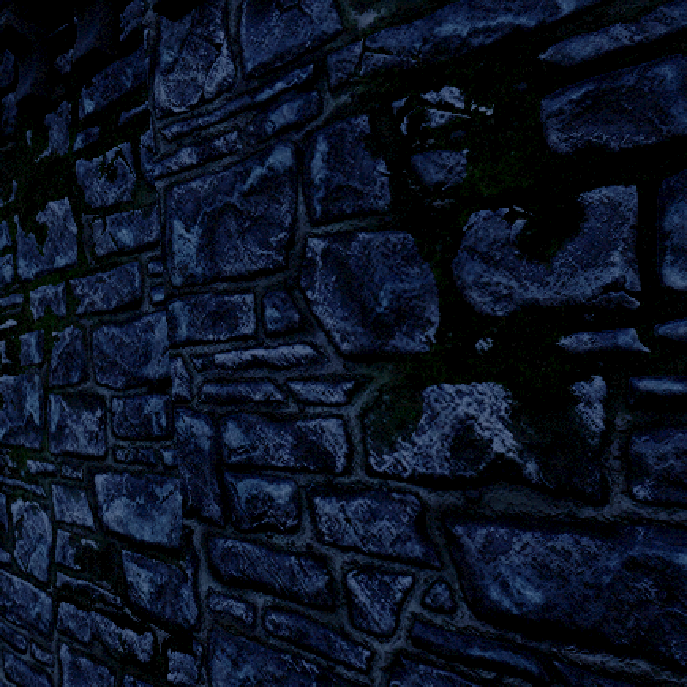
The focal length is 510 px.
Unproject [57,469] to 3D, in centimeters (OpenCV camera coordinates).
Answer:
(-270, 118, 456)

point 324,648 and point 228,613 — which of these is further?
point 228,613

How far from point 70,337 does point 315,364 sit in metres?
2.65

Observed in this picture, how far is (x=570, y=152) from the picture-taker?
90.0 inches

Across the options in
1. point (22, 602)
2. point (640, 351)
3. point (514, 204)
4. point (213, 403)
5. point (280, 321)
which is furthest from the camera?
point (22, 602)

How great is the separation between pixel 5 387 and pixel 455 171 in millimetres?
4989

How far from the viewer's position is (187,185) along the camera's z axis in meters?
3.46

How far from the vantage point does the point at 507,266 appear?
2.45m

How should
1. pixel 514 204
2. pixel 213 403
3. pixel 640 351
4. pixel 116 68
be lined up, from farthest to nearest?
pixel 116 68 > pixel 213 403 > pixel 514 204 > pixel 640 351

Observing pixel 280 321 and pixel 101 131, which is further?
pixel 101 131

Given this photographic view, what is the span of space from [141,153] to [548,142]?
289 centimetres

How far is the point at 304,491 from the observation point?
3142mm

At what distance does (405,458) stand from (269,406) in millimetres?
933

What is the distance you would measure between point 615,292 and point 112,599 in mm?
4363

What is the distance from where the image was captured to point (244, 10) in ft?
10.2

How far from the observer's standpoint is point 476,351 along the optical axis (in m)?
2.56

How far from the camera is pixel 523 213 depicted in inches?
94.5

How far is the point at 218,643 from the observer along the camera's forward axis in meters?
3.61

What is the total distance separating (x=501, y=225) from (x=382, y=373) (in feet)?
3.17

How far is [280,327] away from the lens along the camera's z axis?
3.14 metres

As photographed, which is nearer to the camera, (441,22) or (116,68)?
(441,22)

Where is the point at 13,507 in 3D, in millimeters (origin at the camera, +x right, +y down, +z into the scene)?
(-3468, 1716, 5046)

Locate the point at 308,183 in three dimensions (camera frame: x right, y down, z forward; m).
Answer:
(-0.22, -0.96, 2.96)
